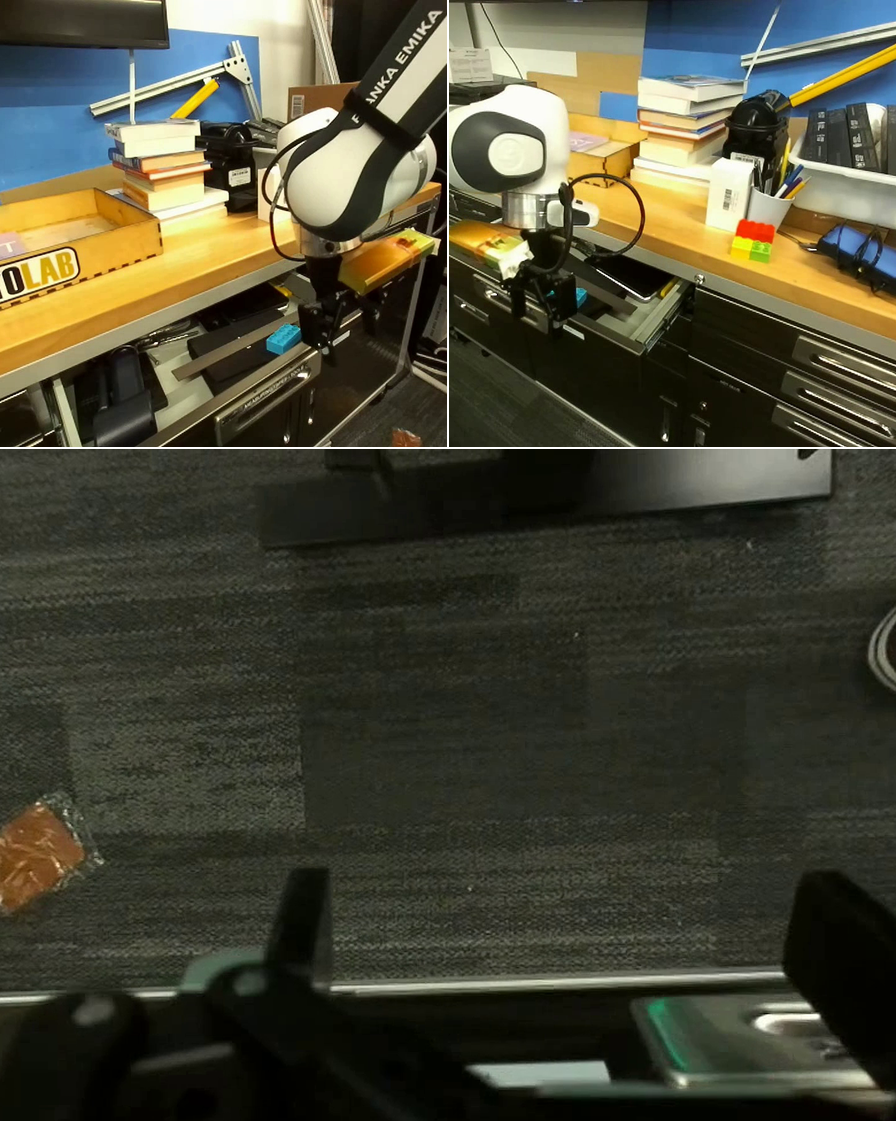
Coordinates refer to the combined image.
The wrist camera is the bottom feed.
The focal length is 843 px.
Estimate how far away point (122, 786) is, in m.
1.128
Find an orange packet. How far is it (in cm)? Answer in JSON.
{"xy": [28, 857], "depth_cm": 115.7}
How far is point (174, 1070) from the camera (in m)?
0.110
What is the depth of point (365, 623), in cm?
105.9
